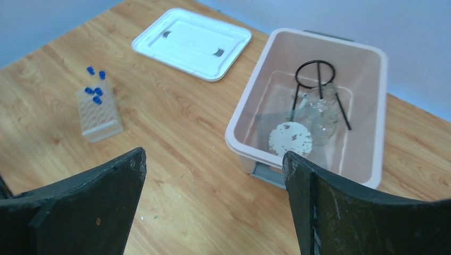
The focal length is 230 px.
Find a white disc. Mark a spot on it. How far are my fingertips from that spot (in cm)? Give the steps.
Where the fingertips would meet: at (214, 153), depth ≈ 14.9 cm
White disc: at (290, 137), depth ≈ 45.0 cm
Forward = object depth - fingertip depth = 45.0 - 14.9 = 30.1 cm
Right of the fingertips ≈ 13.9 cm
Down from the fingertips ≈ 0.5 cm
Distance = √(forward² + right² + down²) = √(30.1² + 13.9² + 0.5²) = 33.2 cm
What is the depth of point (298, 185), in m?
0.117
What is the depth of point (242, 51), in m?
0.633
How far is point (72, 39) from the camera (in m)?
0.693
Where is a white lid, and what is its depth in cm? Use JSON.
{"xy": [198, 43], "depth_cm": 65.4}
